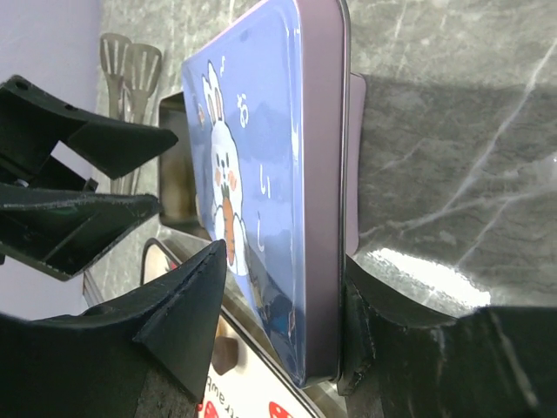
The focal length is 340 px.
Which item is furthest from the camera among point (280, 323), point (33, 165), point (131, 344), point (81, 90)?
point (81, 90)

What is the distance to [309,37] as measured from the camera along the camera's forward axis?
0.240 ft

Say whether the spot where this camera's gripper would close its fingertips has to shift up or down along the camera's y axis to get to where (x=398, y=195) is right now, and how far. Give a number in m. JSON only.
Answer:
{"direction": "up", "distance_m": 0.025}

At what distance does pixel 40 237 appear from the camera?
0.212 m

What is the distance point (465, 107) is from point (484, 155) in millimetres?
25

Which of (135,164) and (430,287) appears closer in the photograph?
(430,287)

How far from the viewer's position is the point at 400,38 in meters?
0.183

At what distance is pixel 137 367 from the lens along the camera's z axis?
6.3 centimetres

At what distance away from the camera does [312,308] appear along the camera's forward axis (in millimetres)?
92

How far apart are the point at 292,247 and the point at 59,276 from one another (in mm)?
204

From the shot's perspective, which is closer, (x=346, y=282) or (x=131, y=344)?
(x=131, y=344)

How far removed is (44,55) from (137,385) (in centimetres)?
73.9

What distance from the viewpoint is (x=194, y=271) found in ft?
0.345

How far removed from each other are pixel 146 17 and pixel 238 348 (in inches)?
16.83

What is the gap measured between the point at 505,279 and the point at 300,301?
0.110 m

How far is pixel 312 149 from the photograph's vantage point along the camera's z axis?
0.079 meters

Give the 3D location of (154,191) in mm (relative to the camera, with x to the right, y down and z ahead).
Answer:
(-173, -21, 451)

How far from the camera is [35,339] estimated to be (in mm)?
42

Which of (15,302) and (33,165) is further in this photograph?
(15,302)

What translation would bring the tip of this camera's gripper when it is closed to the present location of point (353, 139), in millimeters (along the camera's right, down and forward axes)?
(46, -58, 51)

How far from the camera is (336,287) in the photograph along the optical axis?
0.298 feet

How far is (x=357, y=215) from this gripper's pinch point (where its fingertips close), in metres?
0.074

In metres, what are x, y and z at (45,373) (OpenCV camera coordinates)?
(-0.031, 0.022, 0.044)

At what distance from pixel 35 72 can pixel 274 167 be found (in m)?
0.713

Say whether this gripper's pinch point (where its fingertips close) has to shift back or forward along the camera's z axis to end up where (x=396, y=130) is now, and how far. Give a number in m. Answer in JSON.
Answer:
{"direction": "forward", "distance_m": 0.038}

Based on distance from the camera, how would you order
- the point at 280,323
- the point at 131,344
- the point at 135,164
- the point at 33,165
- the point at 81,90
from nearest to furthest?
the point at 131,344
the point at 280,323
the point at 33,165
the point at 135,164
the point at 81,90

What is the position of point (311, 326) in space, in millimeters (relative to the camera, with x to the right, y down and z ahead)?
(7, 32, 93)
